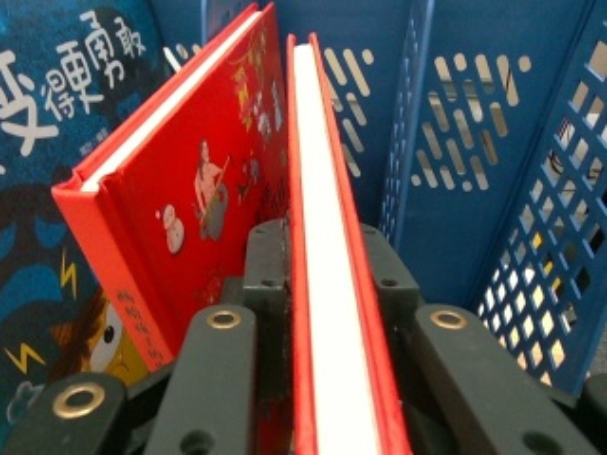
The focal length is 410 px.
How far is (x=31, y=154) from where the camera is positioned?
0.15m

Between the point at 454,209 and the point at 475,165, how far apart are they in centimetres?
3.5

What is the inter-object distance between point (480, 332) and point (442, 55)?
200 mm

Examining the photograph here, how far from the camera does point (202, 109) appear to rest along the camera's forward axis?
0.12 m

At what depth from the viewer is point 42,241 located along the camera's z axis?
155mm

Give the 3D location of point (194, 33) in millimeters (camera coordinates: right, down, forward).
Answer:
(-66, -117, 242)

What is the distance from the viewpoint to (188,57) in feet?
0.83

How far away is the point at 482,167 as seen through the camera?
26.6cm

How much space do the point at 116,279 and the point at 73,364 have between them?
0.11m

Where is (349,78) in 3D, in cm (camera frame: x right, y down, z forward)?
(2.7, -8.8, 24.5)

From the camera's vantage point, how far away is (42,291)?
0.507 feet

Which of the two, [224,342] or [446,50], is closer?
[224,342]

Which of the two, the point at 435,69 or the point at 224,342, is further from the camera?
the point at 435,69

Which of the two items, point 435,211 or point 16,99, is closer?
point 16,99

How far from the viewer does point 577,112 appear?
0.20m

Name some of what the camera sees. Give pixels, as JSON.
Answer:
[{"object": "thin red hardcover book", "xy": [327, 236]}]

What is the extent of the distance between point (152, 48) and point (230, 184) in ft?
0.46

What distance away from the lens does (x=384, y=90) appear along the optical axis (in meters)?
0.25
